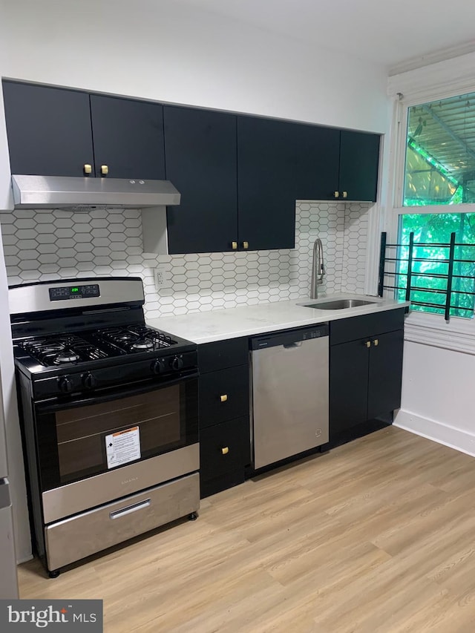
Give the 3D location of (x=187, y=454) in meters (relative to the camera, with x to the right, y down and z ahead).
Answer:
(-0.25, 0.68, 2.38)

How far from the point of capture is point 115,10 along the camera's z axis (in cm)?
223

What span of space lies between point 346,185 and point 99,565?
2688 mm

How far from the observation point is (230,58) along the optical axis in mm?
2615

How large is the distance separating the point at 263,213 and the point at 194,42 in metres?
0.97

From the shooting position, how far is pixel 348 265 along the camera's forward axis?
12.6ft

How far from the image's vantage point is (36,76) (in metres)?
2.06

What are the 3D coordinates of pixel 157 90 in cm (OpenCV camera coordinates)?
(-39, -112, 240)

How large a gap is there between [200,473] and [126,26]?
2.23 meters

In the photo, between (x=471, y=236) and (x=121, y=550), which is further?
(x=471, y=236)

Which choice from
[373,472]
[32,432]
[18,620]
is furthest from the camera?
[373,472]

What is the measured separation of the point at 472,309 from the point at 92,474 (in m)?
2.49

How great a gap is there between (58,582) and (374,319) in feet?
7.64

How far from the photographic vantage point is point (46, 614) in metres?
1.75

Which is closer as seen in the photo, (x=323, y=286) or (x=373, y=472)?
(x=373, y=472)

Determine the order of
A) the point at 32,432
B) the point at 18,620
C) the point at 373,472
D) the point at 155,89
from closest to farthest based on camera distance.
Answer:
the point at 18,620 < the point at 32,432 < the point at 155,89 < the point at 373,472

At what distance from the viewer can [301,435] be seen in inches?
115

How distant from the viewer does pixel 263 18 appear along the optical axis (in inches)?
102

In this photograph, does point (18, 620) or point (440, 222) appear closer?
point (18, 620)

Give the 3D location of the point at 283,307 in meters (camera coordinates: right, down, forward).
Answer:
(0.31, -0.06, 3.28)

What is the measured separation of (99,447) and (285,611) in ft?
3.29

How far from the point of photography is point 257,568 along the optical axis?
2125 millimetres

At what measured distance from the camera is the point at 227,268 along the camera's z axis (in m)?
3.18
